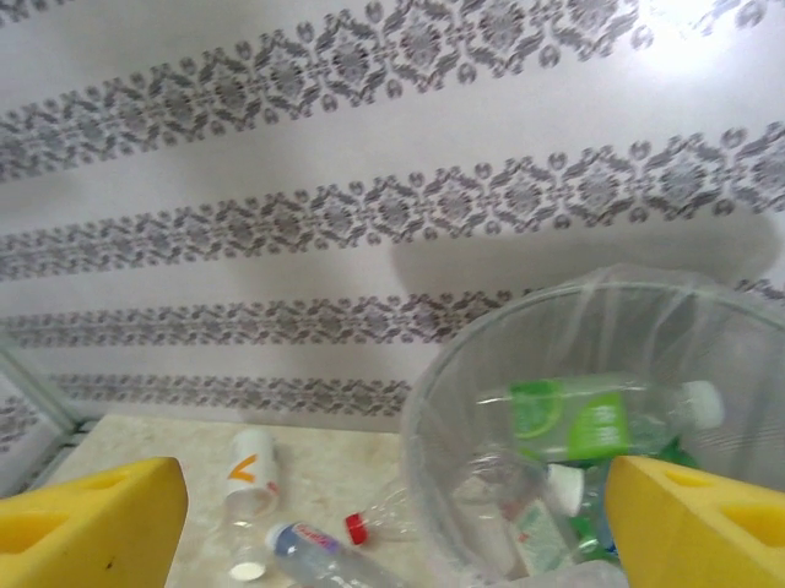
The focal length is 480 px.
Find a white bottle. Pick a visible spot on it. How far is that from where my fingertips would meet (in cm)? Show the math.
Where the fingertips would meet: at (396, 481), depth ≈ 9.3 cm
White bottle: at (252, 477), depth ≈ 59.8 cm
Ahead = object depth − fingertip depth = 59.8 − 9.3 = 50.5 cm
Right of the fingertips ≈ -17.6 cm
Down from the fingertips ≈ 18.7 cm
Distance = √(ahead² + right² + down²) = √(50.5² + (-17.6)² + 18.7²) = 56.7 cm
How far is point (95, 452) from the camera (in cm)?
80.9
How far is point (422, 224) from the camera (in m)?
0.458
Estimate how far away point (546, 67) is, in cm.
34.6
